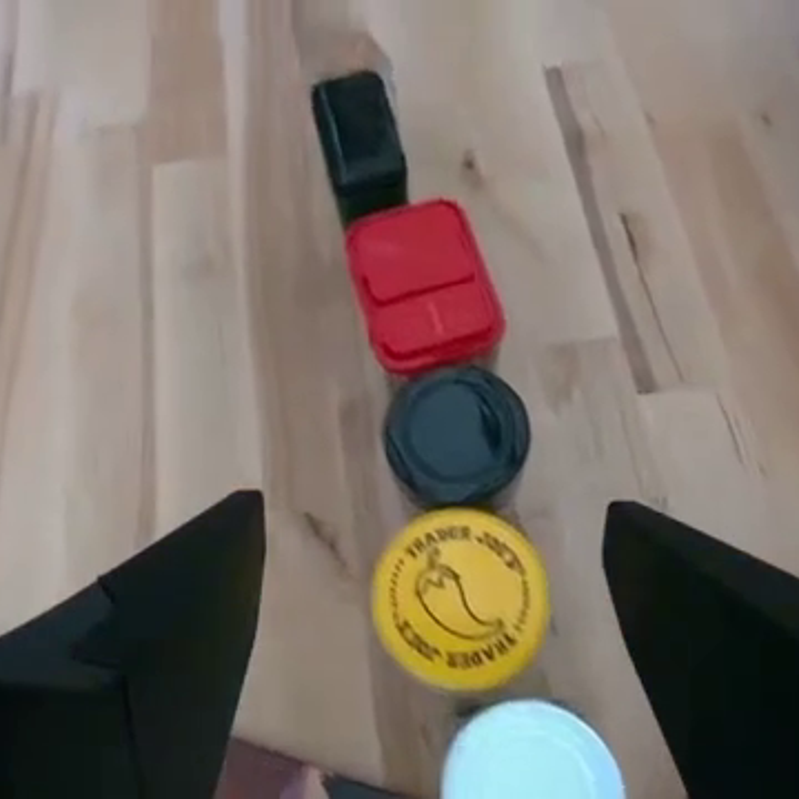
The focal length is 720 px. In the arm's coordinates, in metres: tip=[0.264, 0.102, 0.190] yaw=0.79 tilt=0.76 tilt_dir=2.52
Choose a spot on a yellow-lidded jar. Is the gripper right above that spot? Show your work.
Yellow-lidded jar: pixel (460, 575)
Where the gripper would land: (461, 600)
Offset right in the image ~ 0.000 m
Offset up in the image ~ 0.006 m
Image right, in the arm's axes = (cos(yaw), sin(yaw)) = (cos(0.79), sin(0.79)) = (0.704, 0.710)
Image up, in the arm's axes = (-sin(yaw), cos(yaw)) = (-0.710, 0.704)
Move = offset right * image right + offset up * image up = 0.000 * (0.704, 0.710) + 0.006 * (-0.710, 0.704) = (-0.004, 0.004) m
Target = tip + move = (0.264, 0.102) + (-0.004, 0.004) = (0.260, 0.106) m
Length of the move = sqrt((-0.004)**2 + 0.004**2) = 0.006 m
Lined up (within 0.02 m)? 0.006 < 0.02, so yes
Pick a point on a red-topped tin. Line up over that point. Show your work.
Red-topped tin: pixel (425, 289)
Where the gripper would land: (461, 600)
Offset right in the image ~ -0.009 m
Offset up in the image ~ 0.112 m
Image right, in the arm's axes = (cos(yaw), sin(yaw)) = (cos(0.79), sin(0.79)) = (0.704, 0.710)
Image up, in the arm's axes = (-sin(yaw), cos(yaw)) = (-0.710, 0.704)
Move = offset right * image right + offset up * image up = -0.009 * (0.704, 0.710) + 0.112 * (-0.710, 0.704) = (-0.086, 0.072) m
Target = tip + move = (0.264, 0.102) + (-0.086, 0.072) = (0.178, 0.174) m
Length of the move = sqrt((-0.086)**2 + 0.072**2) = 0.112 m
Lined up to begin with (within 0.02 m)? 0.112 >= 0.02, so no
